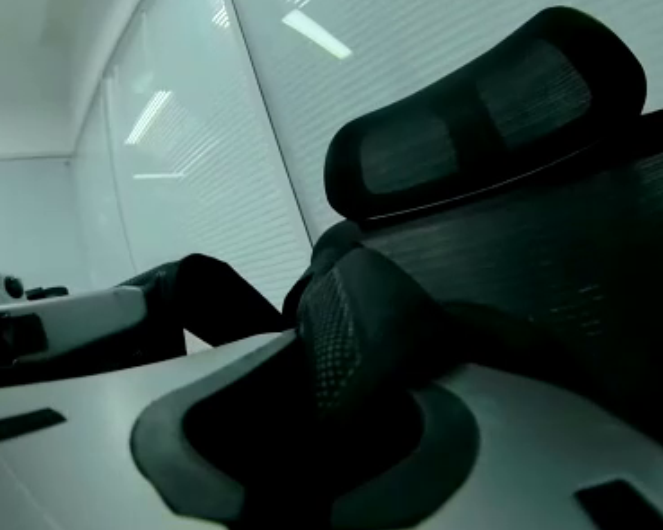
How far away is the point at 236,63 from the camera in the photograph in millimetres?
559

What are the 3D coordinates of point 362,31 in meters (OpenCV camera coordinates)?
(0.069, -0.442, 0.397)

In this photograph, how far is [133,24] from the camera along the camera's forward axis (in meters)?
0.785

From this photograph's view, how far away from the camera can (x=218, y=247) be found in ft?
2.551

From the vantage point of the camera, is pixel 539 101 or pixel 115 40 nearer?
pixel 539 101

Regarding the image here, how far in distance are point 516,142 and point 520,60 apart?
88 mm

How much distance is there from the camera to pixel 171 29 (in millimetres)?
657

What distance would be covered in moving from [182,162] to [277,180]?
0.434m

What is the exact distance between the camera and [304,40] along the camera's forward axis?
45.6cm

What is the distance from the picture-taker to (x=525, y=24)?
0.179 meters

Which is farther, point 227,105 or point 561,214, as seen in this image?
point 227,105

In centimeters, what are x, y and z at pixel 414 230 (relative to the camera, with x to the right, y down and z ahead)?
(10.1, -3.9, 32.5)

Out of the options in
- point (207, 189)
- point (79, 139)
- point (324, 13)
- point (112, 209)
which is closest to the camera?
point (324, 13)

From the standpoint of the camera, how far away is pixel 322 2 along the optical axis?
0.405 meters

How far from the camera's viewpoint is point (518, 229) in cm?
25.4

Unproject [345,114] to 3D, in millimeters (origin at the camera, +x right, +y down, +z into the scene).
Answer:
(32, -292, 474)

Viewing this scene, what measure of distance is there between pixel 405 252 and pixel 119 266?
1.657 metres

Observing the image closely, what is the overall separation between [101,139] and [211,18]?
3.906 feet

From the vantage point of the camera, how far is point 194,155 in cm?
73.4

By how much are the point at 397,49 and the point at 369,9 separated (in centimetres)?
11.2

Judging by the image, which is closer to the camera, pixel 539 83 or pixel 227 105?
pixel 539 83

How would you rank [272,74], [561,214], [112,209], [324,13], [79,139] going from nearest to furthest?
[561,214] → [324,13] → [272,74] → [112,209] → [79,139]

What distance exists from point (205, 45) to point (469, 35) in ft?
2.438
